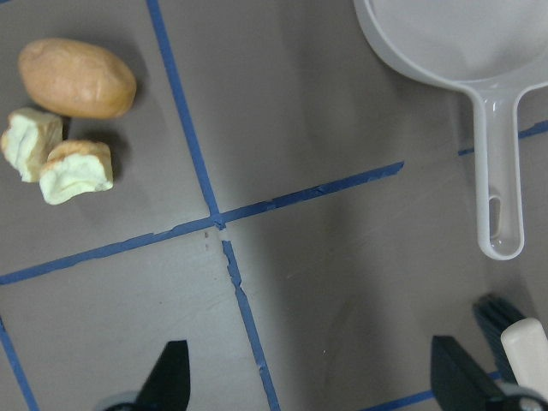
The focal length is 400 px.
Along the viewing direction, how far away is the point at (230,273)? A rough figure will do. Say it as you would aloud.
Three hundred eighty-nine millimetres.

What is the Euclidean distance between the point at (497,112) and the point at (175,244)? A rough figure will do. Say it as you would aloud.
Three hundred millimetres.

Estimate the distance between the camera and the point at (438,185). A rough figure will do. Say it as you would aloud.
Three hundred seventy-nine millimetres.

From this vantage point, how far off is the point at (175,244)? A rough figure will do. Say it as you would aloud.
Three hundred eighty-three millimetres.

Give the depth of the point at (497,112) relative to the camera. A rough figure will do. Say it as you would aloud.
Three hundred eight millimetres.

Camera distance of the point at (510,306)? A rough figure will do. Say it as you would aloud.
Three hundred eighty-two millimetres.

